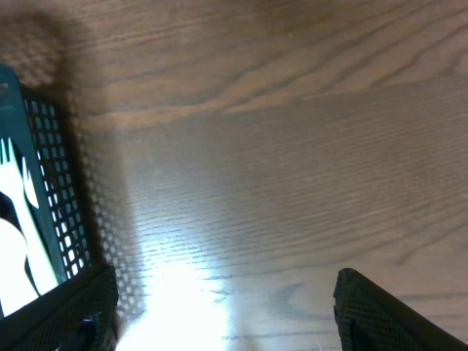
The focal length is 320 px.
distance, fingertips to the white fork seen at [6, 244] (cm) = 29.0
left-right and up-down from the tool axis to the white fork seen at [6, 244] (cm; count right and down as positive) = (-20.7, 11.3)
